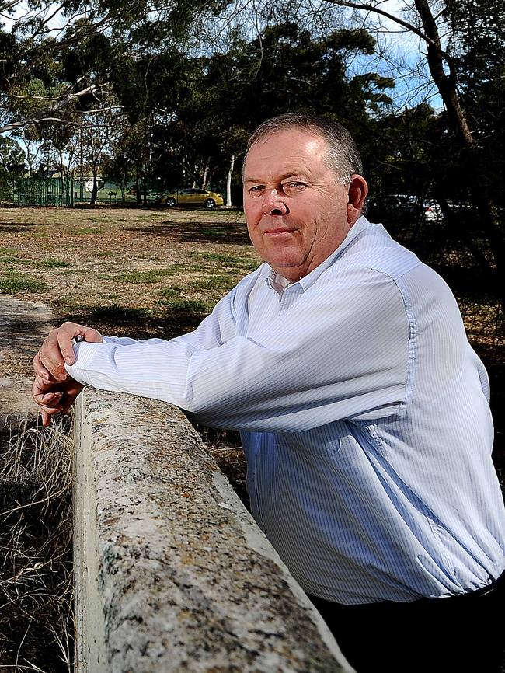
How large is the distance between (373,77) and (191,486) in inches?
167

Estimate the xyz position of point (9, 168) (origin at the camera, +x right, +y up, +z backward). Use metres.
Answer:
(-13.98, 9.68, -42.31)

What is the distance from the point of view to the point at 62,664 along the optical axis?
97.1 inches

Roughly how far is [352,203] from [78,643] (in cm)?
139

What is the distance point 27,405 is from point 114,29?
4656 millimetres

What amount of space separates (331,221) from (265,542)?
1.00 meters

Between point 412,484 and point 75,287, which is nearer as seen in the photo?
point 412,484

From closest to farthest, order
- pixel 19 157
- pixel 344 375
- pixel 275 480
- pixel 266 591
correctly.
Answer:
pixel 266 591 → pixel 344 375 → pixel 275 480 → pixel 19 157

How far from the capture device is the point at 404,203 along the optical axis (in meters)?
5.17

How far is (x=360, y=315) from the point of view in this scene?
5.35 feet

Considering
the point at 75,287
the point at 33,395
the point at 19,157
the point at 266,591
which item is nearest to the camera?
the point at 266,591

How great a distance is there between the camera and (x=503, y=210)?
4.91 metres

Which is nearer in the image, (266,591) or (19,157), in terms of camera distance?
(266,591)

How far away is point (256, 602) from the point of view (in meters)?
1.07

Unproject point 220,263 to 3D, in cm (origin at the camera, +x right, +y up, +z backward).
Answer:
(-65, 146, -1479)

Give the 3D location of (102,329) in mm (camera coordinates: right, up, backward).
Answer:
(-1598, 70, -7812)

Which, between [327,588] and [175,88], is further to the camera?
[175,88]

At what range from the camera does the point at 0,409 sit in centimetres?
484

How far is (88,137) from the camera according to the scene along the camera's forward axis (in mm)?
42812

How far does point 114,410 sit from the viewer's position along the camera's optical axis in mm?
1936

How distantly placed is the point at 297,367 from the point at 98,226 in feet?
78.6

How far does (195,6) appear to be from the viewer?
530 centimetres

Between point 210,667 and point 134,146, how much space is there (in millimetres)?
36615
